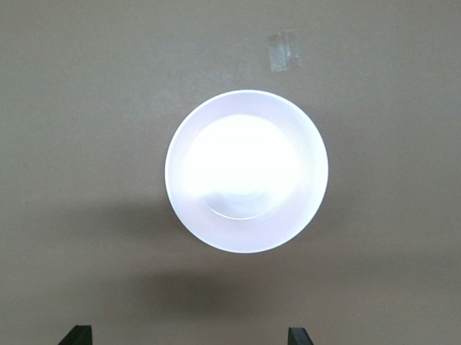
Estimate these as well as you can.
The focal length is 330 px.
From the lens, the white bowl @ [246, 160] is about 0.282 m away.
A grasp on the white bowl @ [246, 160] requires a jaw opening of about 0.120 m.
